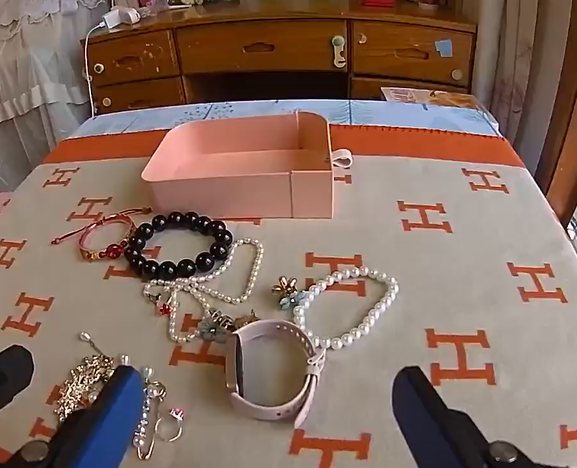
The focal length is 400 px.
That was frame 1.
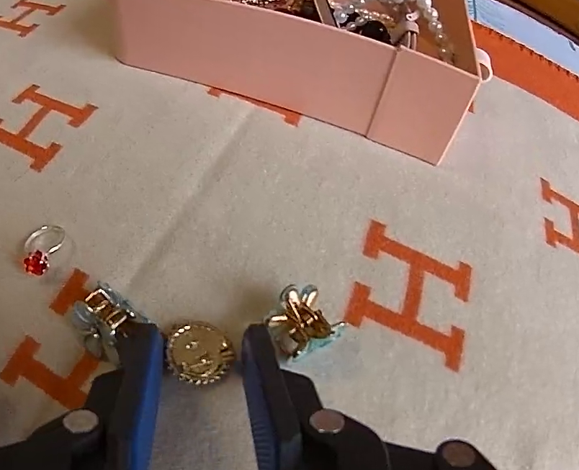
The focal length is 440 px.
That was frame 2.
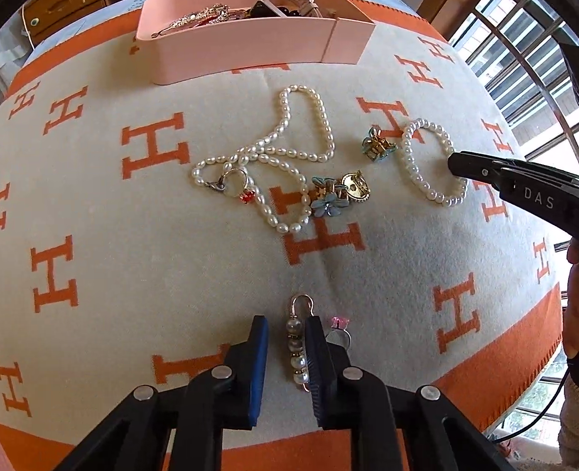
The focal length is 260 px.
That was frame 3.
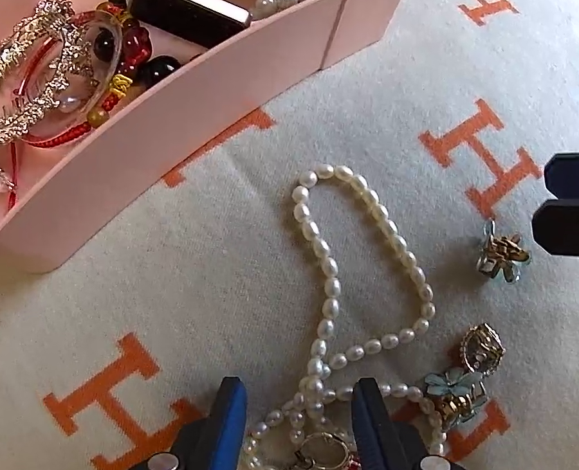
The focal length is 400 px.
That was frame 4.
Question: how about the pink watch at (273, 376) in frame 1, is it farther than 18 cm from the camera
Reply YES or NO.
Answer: YES

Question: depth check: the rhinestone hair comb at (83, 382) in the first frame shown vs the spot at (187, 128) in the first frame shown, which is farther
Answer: spot at (187, 128) in the first frame shown

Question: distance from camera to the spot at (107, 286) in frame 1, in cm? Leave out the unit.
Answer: 30.7

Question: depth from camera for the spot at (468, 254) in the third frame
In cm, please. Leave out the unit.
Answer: 15.8

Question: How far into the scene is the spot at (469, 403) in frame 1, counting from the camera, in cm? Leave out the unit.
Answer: 21.2

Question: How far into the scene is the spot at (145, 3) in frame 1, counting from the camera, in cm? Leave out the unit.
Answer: 127.9

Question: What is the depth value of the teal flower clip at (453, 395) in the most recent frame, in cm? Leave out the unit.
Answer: 11.6

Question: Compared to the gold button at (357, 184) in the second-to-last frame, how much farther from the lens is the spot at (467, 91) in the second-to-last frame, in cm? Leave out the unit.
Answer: 7.6

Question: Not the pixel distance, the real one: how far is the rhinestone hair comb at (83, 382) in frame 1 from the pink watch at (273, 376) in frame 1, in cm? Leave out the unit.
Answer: 13.5

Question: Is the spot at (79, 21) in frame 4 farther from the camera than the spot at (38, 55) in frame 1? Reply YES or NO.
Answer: NO

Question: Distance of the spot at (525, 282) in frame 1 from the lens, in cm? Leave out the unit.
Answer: 28.3

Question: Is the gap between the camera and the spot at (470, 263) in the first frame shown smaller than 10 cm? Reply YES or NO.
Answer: NO

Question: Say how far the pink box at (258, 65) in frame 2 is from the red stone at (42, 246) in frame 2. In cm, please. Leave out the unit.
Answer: 11.8

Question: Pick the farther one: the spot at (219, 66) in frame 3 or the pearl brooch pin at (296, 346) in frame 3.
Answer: spot at (219, 66) in frame 3

